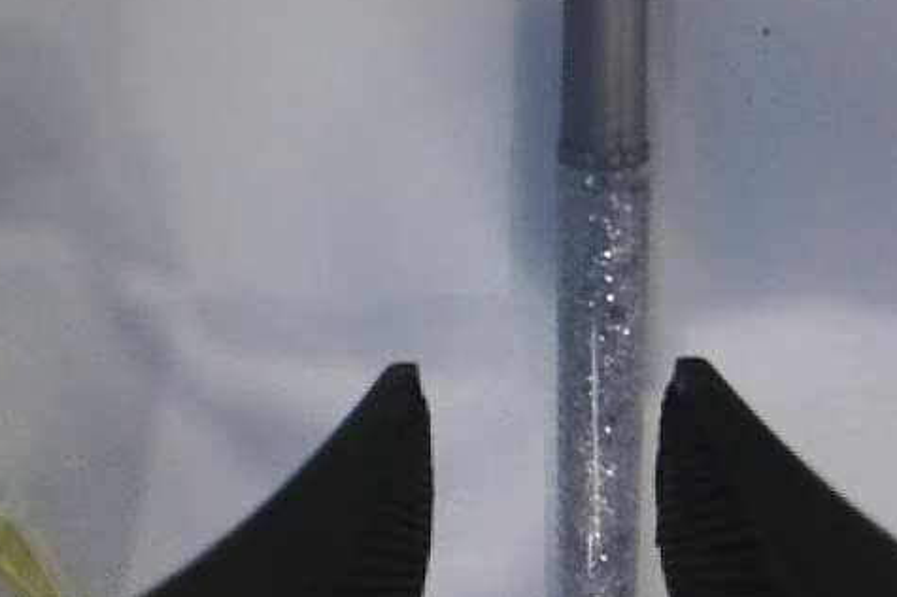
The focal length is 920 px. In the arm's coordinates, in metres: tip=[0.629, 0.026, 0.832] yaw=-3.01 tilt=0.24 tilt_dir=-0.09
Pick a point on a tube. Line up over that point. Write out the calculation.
Tube: pixel (599, 344)
Spot straight below the gripper: (568, 310)
Error right in the image ≈ 0.005 m
Error up in the image ≈ -0.005 m
Image right, in the arm's axes = (cos(yaw), sin(yaw)) = (cos(-3.01), sin(-3.01)) = (-0.991, -0.131)
Image up, in the arm's axes = (-sin(yaw), cos(yaw)) = (0.131, -0.991)
Move = error right * image right + error up * image up = 0.005 * (-0.991, -0.131) + (-0.005) * (0.131, -0.991) = (-0.006, 0.004) m
Goal = tip + move = (0.629, 0.026) + (-0.006, 0.004) = (0.623, 0.030) m
Length of the move = sqrt((-0.006)^2 + 0.004^2) = 0.007 m
Lined up before the move (within 0.02 m)? 0.007 < 0.02, so yes
